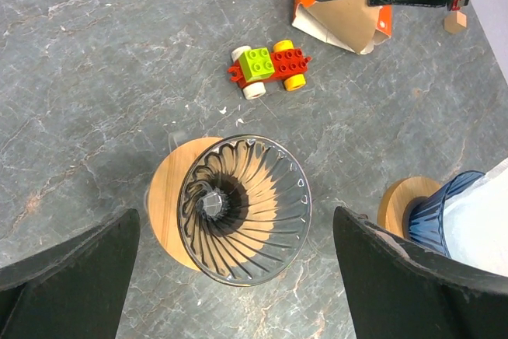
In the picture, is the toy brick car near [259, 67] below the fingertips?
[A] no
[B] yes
A
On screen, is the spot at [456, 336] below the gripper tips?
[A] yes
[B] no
A
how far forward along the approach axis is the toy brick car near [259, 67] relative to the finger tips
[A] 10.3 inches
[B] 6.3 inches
A
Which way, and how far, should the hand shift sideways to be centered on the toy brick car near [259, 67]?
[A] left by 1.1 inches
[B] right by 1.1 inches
B
